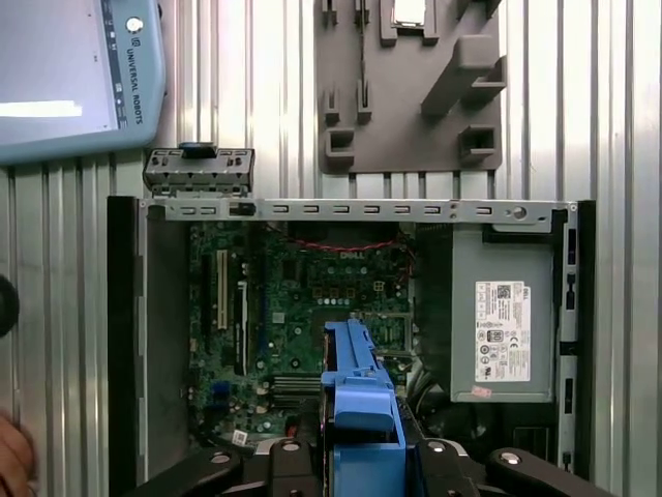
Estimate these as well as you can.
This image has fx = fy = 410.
### Where along the depth axis is the point at (553, 103), counting from the camera, in cm?
46.6 cm

### I'd like the distance from the camera to the grey boxy power supply @ (503, 311). Measure in cm.
31.2 cm

### Give an estimate of the distance between the point at (166, 342) and the grey boxy power supply @ (503, 311). Measure in cm.
28.8 cm

### Pick the farther one: the point at (166, 342) or the point at (271, 325).
the point at (271, 325)

### Do you think the point at (485, 251) or the point at (438, 124) is closer to the camera?
the point at (485, 251)

